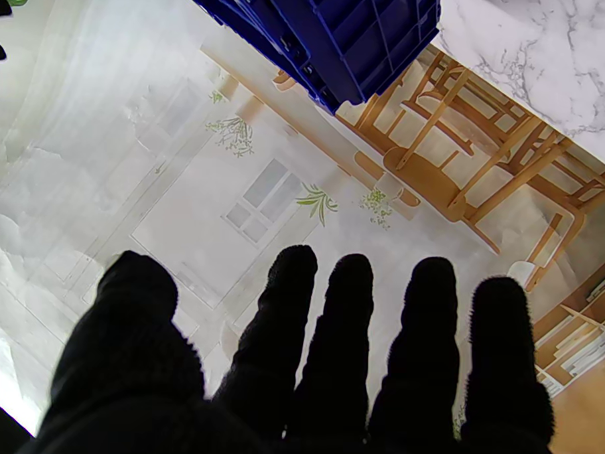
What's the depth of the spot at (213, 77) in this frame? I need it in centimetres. 70.0
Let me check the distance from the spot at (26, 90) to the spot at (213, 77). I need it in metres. 0.379
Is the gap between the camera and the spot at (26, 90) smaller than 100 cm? Yes.
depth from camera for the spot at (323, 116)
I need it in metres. 0.685
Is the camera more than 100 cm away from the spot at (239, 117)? No.
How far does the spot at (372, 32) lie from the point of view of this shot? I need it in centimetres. 22.7
